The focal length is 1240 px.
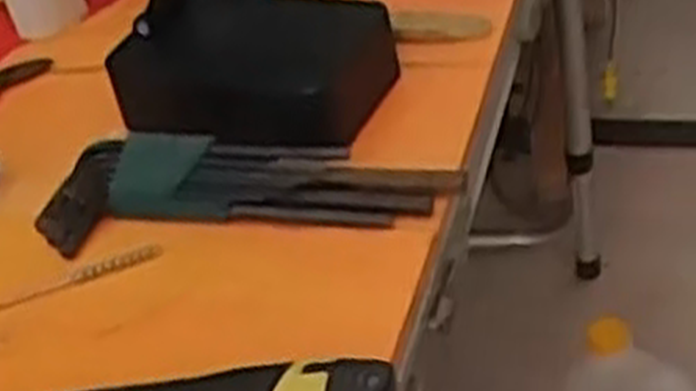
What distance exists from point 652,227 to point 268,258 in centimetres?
82.3

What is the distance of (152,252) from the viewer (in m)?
0.517

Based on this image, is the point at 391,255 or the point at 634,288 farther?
the point at 634,288

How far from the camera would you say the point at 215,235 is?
51.6cm

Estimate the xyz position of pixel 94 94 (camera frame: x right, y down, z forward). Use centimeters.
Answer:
(-12.4, -4.9, 61.3)

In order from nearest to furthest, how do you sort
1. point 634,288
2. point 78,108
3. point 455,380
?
1. point 78,108
2. point 455,380
3. point 634,288

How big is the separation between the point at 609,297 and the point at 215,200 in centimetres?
73.8

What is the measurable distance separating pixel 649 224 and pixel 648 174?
71 mm

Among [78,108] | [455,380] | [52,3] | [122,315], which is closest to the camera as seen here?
[122,315]

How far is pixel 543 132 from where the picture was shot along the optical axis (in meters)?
1.214

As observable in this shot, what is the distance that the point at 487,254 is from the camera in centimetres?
119.5

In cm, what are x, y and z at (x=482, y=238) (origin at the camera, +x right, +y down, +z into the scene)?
(13.3, 4.3, 122.1)

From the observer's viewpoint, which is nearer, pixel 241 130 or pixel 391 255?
pixel 391 255

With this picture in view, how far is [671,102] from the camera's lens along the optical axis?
4.427 ft

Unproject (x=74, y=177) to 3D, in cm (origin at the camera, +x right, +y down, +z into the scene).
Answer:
(-11.8, -0.8, 54.1)

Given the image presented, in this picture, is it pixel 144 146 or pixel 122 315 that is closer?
pixel 122 315

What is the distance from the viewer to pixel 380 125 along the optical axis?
1.833 feet

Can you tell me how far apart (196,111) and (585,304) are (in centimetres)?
70.7

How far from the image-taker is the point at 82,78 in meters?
0.628

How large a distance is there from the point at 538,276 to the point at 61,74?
0.659m

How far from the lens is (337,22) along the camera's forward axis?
566 mm

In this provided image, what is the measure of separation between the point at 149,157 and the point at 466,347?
2.005 ft

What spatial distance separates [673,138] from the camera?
1.356m
